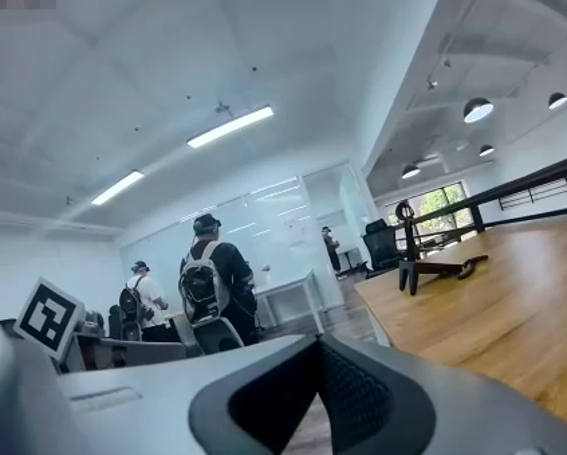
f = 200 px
How far would I have to move to get from the point at 154,219 to the point at 447,338 in a straight line (m)? -> about 4.89 metres
How far would I have to move to get from the point at 350,297 to the point at 487,181 in a straight line (m)? -> about 5.19 metres
How far would I have to move to get from the point at 237,136 to the point at 342,301 in a straight line (m)? -> about 3.53 metres
Give the depth of the point at 329,265 relative to the camera. (Unit: m) -> about 3.34 metres
